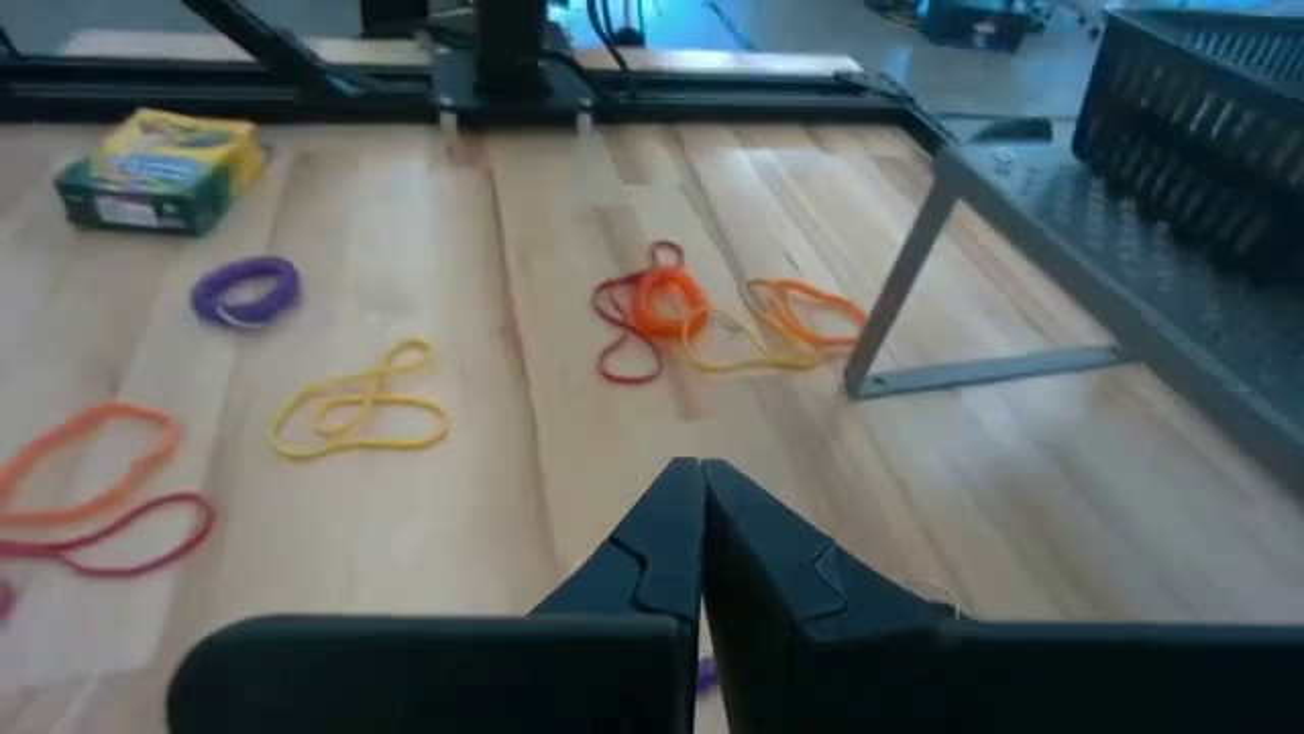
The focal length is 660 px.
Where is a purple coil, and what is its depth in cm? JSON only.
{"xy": [251, 315], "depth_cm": 33.9}
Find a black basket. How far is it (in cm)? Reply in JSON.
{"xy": [1188, 135], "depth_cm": 21.3}
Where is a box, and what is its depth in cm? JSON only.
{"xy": [170, 170], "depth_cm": 39.0}
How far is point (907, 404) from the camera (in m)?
0.35
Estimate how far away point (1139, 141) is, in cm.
23.0
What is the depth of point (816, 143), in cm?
58.1
